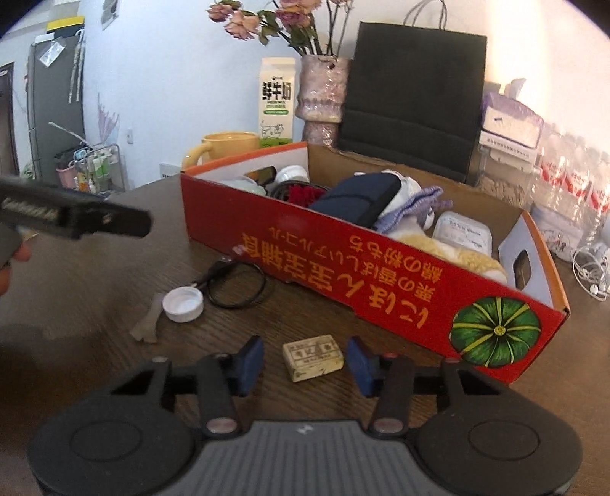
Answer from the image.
Relative to the camera, point (534, 218) sits at a depth of 36 cm.
The estimated depth of point (273, 215) from the camera is 20 cm.
In this image, the depth of point (101, 127) is roughly 144 cm.
The actual distance between point (106, 108) and point (101, 127) is close to 19 cm.
